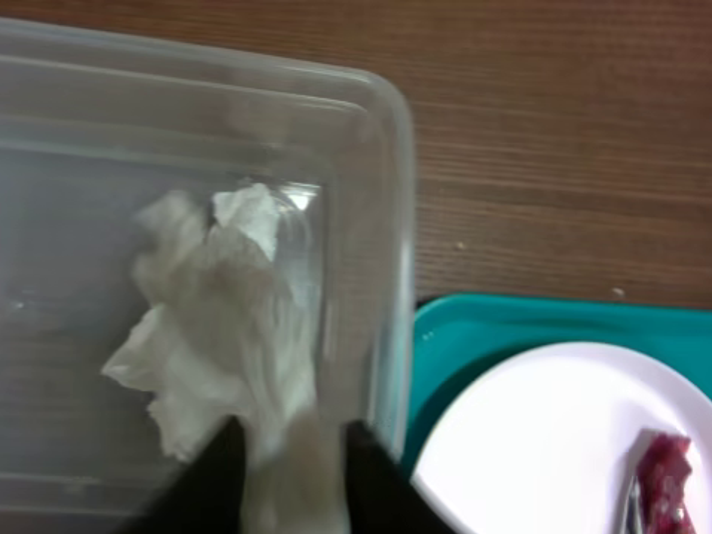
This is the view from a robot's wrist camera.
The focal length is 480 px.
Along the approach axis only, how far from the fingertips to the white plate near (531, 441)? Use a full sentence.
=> To be level with the white plate near (531, 441), the gripper must still advance 119 mm.
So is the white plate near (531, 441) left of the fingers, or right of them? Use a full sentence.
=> From the hand's current position, the white plate near (531, 441) is to the right.
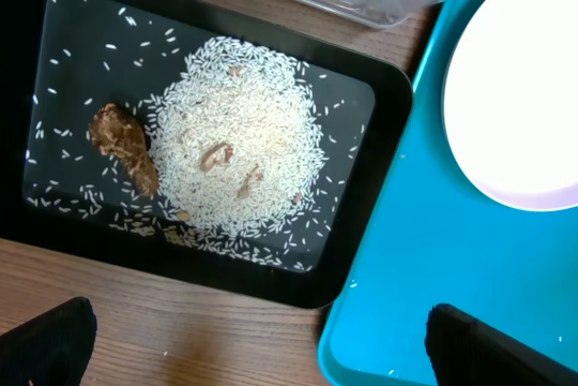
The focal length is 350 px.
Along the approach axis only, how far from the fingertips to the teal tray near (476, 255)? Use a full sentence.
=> To be level with the teal tray near (476, 255), the gripper must still advance 181 mm.
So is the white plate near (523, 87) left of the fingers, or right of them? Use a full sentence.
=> From the hand's current position, the white plate near (523, 87) is to the right.
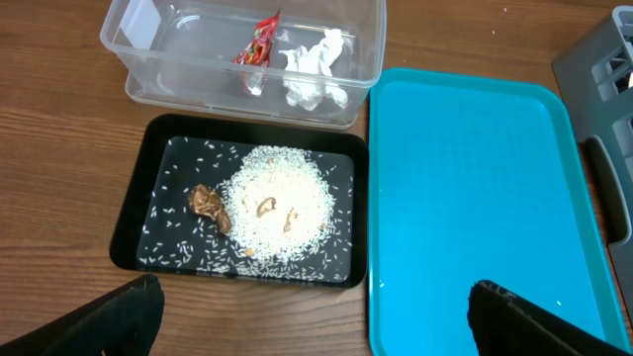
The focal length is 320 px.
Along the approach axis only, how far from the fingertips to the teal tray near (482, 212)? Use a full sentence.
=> To be level with the teal tray near (482, 212), the gripper must still advance 288 mm.
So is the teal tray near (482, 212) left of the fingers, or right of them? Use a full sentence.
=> From the hand's current position, the teal tray near (482, 212) is to the right.
